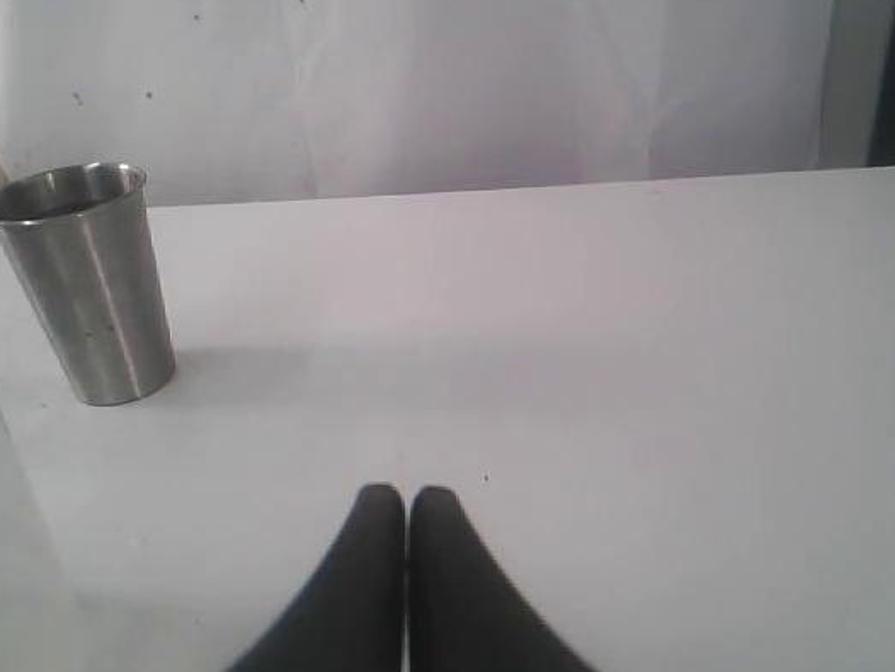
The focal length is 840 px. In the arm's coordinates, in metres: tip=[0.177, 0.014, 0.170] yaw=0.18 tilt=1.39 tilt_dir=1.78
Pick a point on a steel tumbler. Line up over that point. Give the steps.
Steel tumbler: at (85, 290)
Going straight down, the gripper lands: below the image
Gap right in the image ≈ -0.158 m
Gap up in the image ≈ 0.271 m
Image right, in the arm's axes = (cos(yaw), sin(yaw)) = (cos(0.18), sin(0.18)) = (0.984, 0.179)
Image up, in the arm's axes = (-sin(yaw), cos(yaw)) = (-0.179, 0.984)
Move = gap right × image right + gap up × image up = -0.158 × (0.984, 0.179) + 0.271 × (-0.179, 0.984) = (-0.204, 0.238) m
Target = tip + move = (0.177, 0.014) + (-0.204, 0.238) = (-0.027, 0.252) m
Distance to move = √((-0.204)² + 0.238²) = 0.313 m
Lined up to begin with (within 0.02 m)? 0.313 ≥ 0.02, so no
